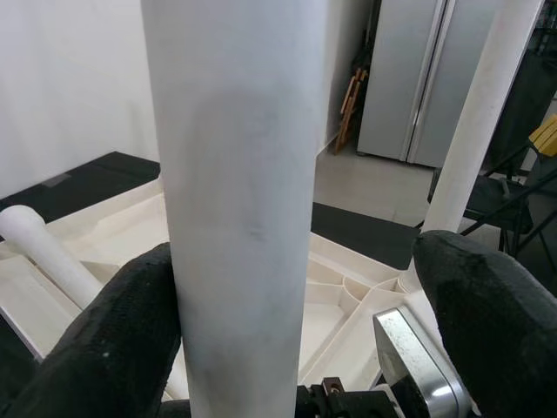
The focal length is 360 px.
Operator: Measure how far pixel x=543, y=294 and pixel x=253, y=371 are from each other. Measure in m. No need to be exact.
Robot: 0.06
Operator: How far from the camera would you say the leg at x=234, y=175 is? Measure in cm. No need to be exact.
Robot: 6
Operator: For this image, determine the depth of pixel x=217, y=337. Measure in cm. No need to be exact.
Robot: 8
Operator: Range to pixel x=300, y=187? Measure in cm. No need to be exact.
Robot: 7
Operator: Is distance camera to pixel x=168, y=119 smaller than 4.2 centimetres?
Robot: no
